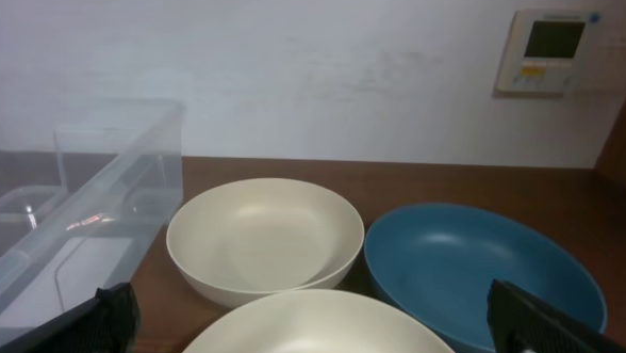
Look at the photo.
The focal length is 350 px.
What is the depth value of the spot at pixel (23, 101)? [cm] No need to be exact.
about 58 centimeters
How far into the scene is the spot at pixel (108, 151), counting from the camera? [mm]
about 478 millimeters
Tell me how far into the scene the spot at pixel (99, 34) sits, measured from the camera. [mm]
about 537 millimeters
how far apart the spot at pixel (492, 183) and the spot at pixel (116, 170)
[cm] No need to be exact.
about 56 centimeters
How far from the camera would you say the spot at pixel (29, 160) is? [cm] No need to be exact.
about 59 centimeters
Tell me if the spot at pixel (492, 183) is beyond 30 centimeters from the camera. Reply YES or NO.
YES
